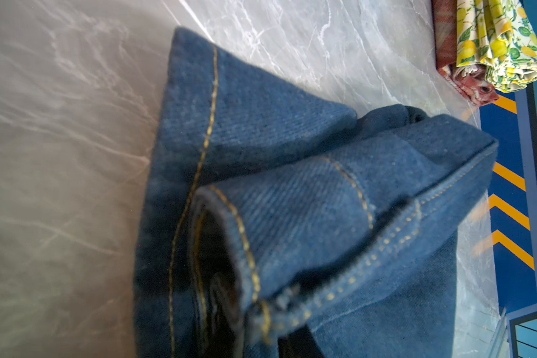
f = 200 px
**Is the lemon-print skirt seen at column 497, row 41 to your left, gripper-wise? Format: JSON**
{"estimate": false}

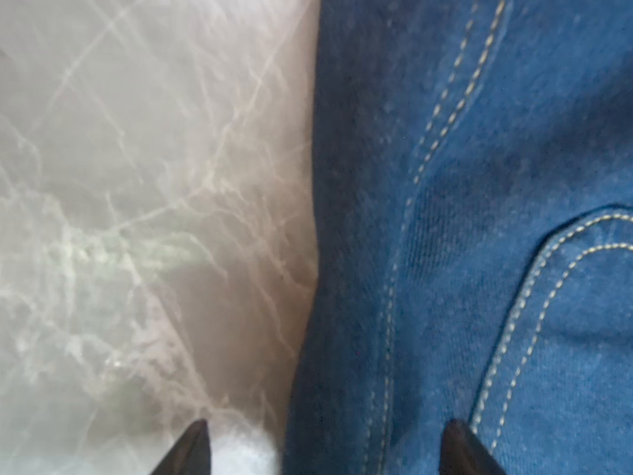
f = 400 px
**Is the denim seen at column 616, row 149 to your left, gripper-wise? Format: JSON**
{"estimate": false}

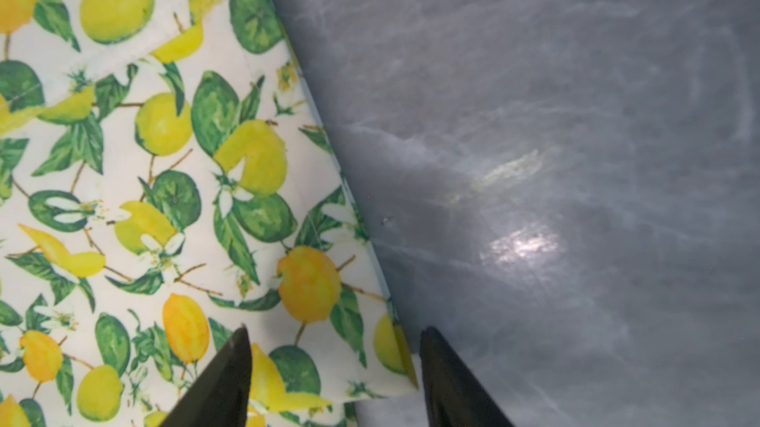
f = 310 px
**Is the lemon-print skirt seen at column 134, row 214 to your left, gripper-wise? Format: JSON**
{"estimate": true}

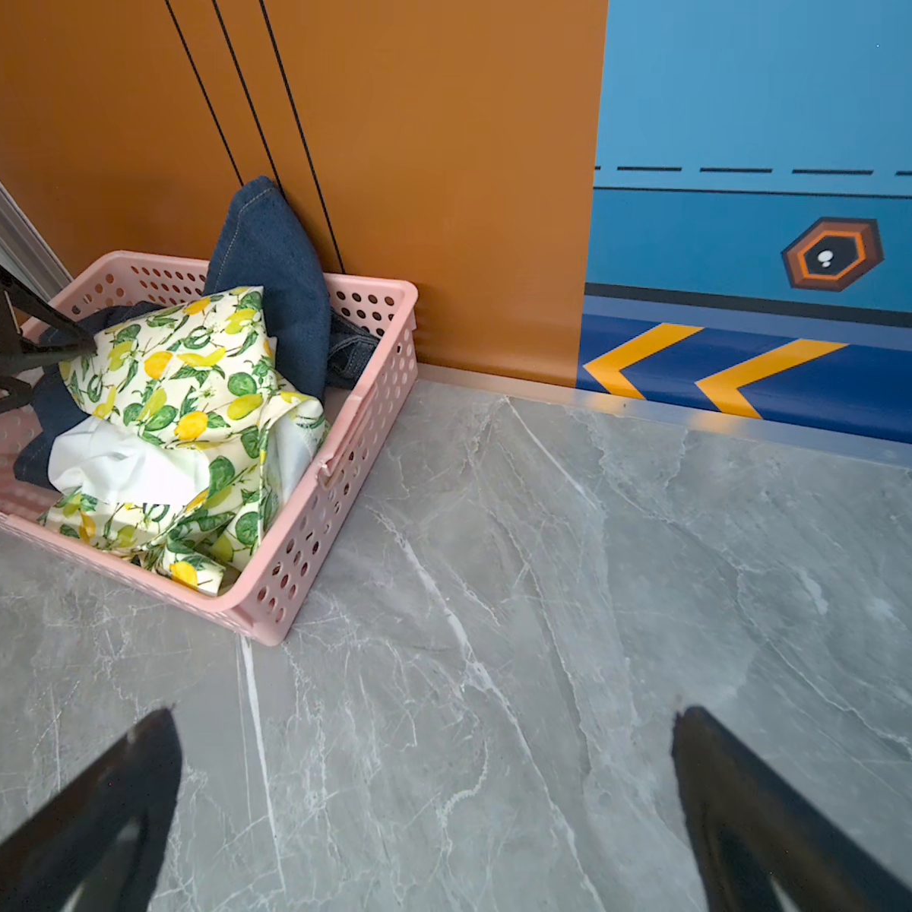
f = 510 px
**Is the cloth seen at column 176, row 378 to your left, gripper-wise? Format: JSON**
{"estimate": true}

